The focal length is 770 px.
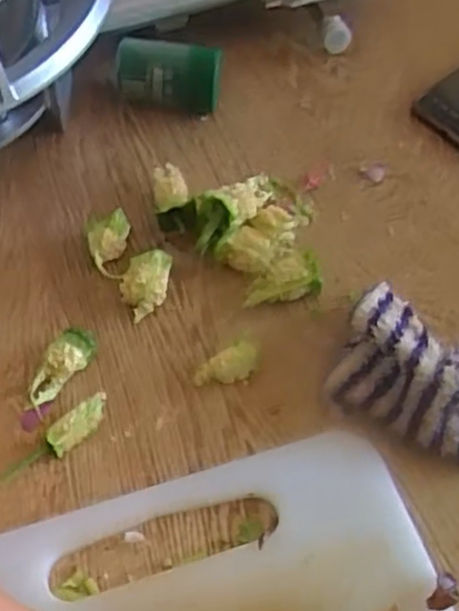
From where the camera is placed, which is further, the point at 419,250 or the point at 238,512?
the point at 419,250

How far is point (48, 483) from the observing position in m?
0.48

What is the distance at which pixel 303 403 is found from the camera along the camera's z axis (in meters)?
0.52

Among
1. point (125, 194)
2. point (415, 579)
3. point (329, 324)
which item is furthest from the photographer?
point (125, 194)

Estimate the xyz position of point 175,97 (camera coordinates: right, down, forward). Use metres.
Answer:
(-0.044, -0.164, 0.638)

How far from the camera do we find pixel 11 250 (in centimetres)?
57.6

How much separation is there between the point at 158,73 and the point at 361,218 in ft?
0.64

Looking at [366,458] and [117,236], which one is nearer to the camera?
[366,458]

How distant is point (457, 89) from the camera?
26.86 inches

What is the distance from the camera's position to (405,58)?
725 millimetres

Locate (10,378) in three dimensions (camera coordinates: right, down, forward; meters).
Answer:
(-0.149, 0.049, 0.515)

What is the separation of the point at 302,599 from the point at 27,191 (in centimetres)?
37.9

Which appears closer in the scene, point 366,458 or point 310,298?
point 366,458

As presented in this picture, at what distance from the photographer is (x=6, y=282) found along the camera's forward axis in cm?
55.6

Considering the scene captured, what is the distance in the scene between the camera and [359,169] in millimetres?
639

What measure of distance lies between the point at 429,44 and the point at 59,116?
0.34 m

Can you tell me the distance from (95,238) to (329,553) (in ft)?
0.90

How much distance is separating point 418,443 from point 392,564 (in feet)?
0.28

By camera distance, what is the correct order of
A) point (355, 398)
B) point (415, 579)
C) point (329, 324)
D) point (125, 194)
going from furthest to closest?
point (125, 194), point (329, 324), point (355, 398), point (415, 579)

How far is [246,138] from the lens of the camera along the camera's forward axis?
2.155 feet

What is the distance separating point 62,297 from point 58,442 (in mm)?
120

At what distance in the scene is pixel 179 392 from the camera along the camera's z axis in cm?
52.6

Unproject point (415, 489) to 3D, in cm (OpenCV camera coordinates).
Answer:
(11.8, 11.7, 48.3)
